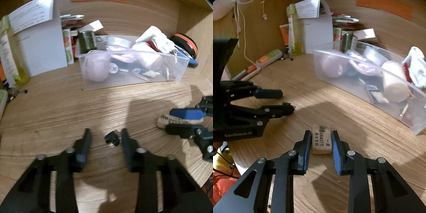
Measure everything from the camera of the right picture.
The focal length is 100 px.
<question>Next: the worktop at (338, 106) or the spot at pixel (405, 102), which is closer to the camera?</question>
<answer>The spot at pixel (405, 102), by the look of it.</answer>
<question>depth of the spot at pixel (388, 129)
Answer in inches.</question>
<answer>Somewhere near 5.3 inches.</answer>
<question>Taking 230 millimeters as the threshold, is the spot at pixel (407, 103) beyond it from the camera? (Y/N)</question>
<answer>N.</answer>
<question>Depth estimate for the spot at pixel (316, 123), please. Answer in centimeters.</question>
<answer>Approximately 15.0 centimeters.</answer>
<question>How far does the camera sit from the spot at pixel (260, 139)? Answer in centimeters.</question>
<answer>That's 13.3 centimeters.</answer>
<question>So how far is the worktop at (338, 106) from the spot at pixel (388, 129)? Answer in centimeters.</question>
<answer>Roughly 9.5 centimeters.</answer>
